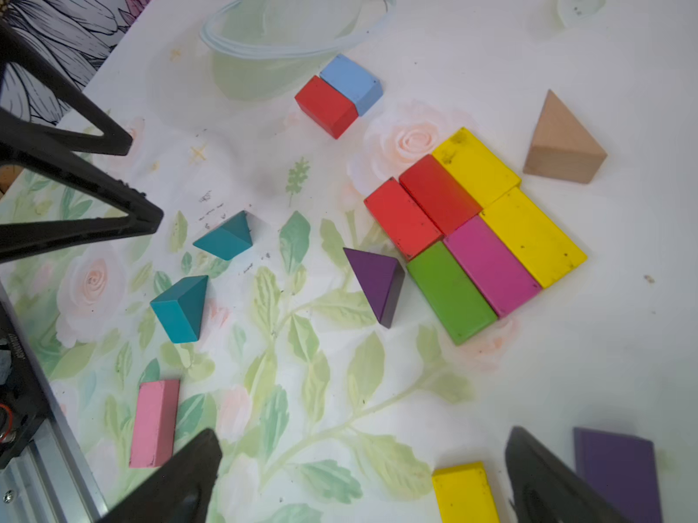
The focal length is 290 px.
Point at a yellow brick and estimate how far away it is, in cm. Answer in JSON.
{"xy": [464, 494], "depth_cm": 16.1}
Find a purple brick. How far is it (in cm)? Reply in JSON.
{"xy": [617, 475], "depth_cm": 14.4}
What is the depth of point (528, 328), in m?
0.18
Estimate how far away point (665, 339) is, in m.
0.16
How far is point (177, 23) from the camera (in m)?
0.43
